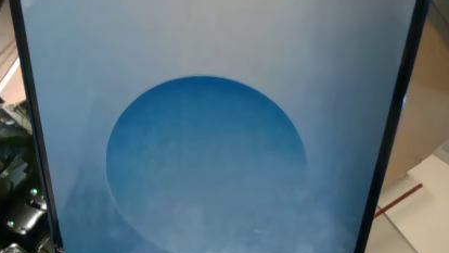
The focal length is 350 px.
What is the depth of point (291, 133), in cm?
7.5
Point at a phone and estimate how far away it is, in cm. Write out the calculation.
Pixel: (217, 63)
Edge pixels: (38, 148), (389, 148)
Span in the image = 389 - 38 = 351 px
Real span ≈ 7.7 cm
Distance = focal length × real span / span in the image = 350 × 7.7 / 351 = 7.7 cm
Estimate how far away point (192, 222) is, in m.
0.083
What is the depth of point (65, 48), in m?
0.070
